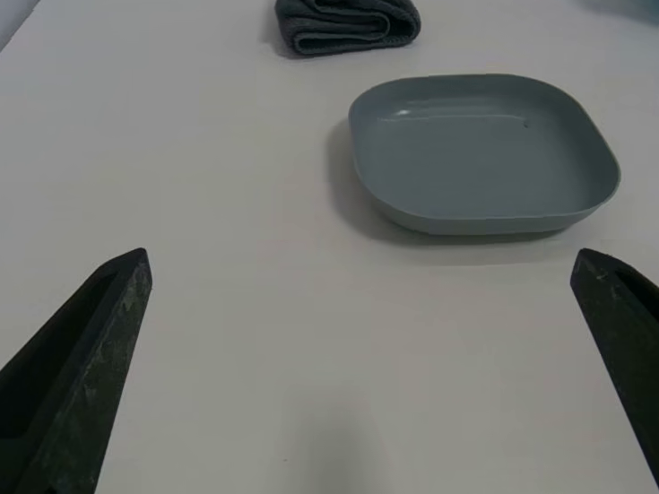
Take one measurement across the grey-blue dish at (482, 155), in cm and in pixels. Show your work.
Physical span ≈ 13.3 cm
Edge pixels: (354, 158), (610, 151)
Span in the image = sqrt((610 - 354)^2 + (158 - 151)^2) = 256 px
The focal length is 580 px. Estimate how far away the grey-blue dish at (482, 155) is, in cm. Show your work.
Depth = focal length * physical span / span in the image = 580 * 13.3 / 256 = 30.1 cm
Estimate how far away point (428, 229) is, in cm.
27.8
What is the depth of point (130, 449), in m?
0.22
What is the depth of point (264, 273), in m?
0.28
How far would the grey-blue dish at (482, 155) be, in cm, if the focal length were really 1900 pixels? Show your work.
Depth = focal length * physical span / span in the image = 1900 * 13.3 / 256 = 98.7 cm
